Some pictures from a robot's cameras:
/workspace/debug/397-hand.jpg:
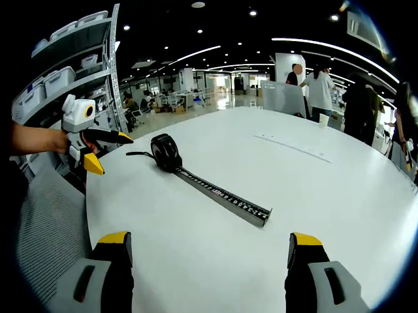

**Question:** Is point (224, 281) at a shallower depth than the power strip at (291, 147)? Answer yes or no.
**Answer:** Yes.

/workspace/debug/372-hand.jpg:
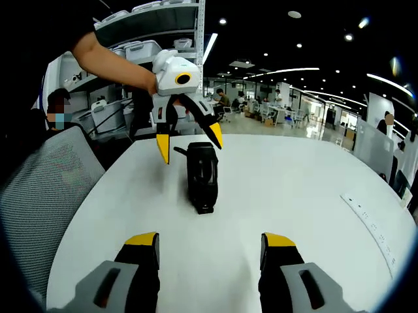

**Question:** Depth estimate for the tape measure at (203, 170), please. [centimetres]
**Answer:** 19.1 cm.

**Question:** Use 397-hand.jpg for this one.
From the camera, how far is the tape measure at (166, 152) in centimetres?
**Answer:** 30.7 cm.

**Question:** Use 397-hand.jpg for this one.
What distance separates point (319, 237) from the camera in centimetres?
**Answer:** 14.7 cm.

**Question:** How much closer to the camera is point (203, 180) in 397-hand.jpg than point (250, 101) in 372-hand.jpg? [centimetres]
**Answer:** 468.9 cm.

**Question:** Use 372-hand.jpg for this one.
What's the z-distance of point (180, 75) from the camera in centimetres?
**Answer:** 18.7 cm.

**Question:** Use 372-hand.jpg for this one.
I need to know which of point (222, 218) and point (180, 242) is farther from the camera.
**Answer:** Point (222, 218).

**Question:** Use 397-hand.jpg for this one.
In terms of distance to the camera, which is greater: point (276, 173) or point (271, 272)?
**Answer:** Point (276, 173).

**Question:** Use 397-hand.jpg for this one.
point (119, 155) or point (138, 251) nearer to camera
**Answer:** Point (138, 251).

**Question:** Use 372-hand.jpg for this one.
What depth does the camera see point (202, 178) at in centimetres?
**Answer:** 19.2 cm.

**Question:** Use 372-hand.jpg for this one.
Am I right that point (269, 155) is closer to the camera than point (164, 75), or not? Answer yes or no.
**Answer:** No.

